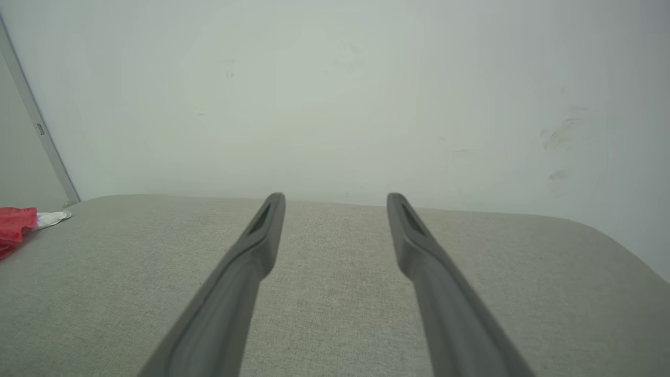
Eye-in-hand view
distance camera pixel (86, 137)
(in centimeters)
76.8
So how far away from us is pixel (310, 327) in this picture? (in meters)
0.251
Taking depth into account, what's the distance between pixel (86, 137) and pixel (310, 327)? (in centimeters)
96.0
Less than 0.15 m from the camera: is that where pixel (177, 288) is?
no
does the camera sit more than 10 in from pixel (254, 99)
yes
